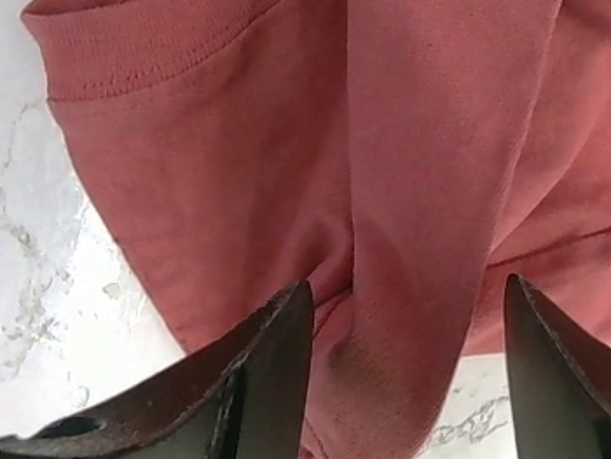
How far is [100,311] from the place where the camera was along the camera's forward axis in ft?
0.636

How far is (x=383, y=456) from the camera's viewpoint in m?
0.149

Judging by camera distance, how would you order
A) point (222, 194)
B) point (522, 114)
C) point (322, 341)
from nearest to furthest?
point (522, 114)
point (322, 341)
point (222, 194)

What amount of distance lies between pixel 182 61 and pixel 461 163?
2.84 inches

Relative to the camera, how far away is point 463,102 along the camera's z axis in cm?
14.0

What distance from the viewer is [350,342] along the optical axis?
0.492 ft

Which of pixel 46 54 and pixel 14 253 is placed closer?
pixel 46 54

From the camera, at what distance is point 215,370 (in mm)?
97

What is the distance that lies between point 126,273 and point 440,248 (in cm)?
9.2

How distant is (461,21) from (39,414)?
152mm

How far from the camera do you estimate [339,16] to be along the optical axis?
17.2 centimetres

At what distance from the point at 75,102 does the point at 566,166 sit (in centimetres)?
12.3

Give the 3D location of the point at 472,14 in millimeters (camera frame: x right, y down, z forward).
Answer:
(36, -46, 143)

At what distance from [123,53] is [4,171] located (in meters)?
0.046

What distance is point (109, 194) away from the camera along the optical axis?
0.593 feet

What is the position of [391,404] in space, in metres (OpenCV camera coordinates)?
(0.018, 0.037, 0.145)

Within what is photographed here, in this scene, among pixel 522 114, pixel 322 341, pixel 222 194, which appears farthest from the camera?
pixel 222 194

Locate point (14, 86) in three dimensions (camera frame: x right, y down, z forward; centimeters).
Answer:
(-7.0, -3.5, 17.9)

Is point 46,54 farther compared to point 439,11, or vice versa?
point 46,54

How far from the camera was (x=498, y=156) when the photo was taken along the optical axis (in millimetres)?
136

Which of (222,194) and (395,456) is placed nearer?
(395,456)

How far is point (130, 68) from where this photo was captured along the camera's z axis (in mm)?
166

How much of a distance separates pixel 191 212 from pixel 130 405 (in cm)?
10.1
